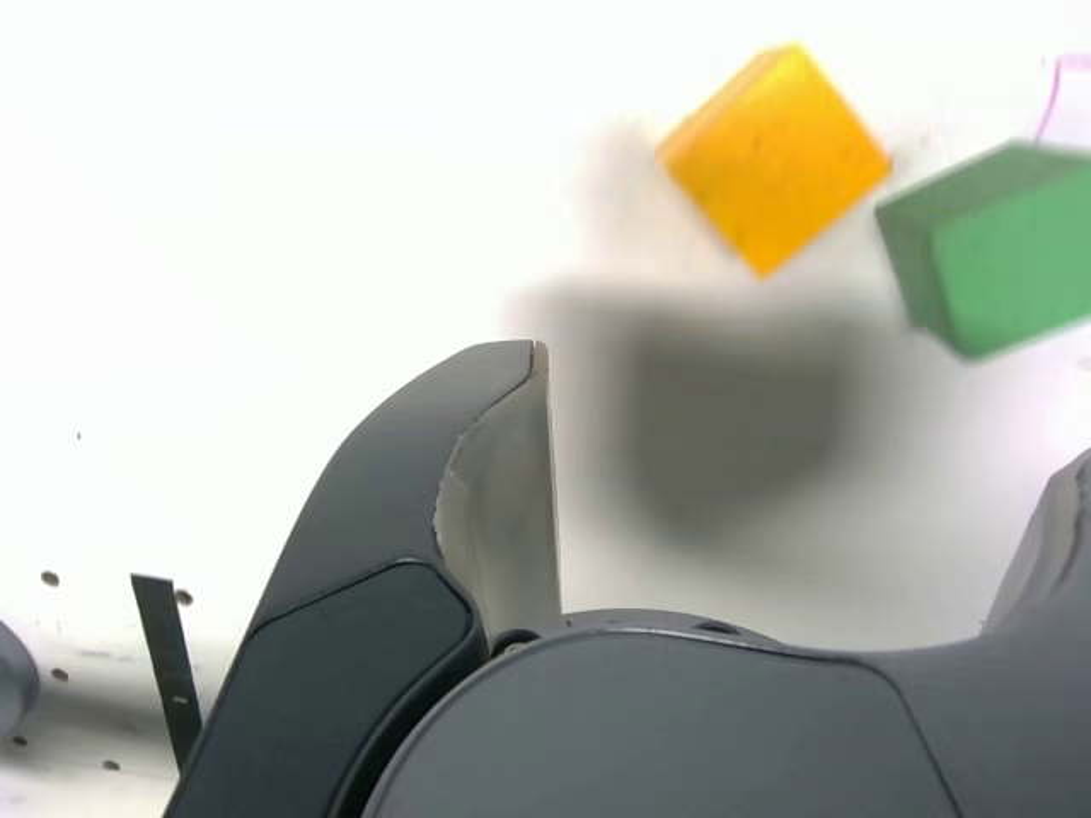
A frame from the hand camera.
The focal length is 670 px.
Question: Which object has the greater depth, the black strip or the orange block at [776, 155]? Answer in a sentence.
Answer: My answer is the black strip.

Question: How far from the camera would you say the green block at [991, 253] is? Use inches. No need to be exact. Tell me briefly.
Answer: Approximately 7 inches.

